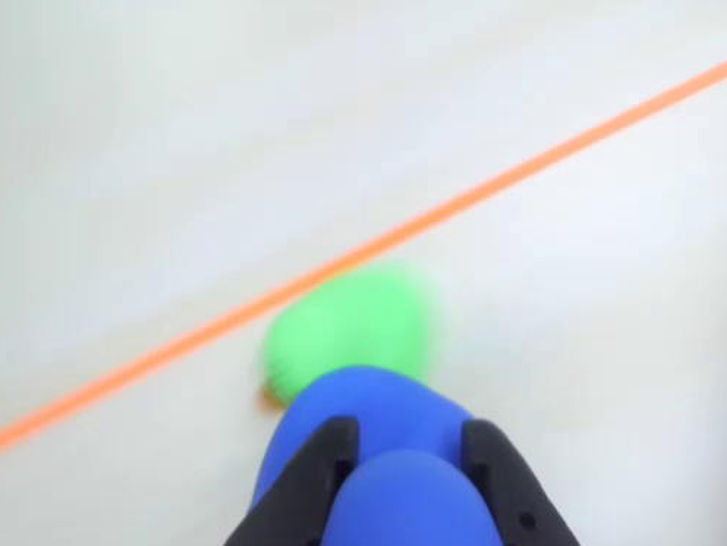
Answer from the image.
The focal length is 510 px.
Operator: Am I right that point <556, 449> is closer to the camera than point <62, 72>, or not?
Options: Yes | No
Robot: Yes
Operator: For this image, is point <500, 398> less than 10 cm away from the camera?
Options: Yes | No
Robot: No
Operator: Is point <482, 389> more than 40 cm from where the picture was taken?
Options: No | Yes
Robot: No
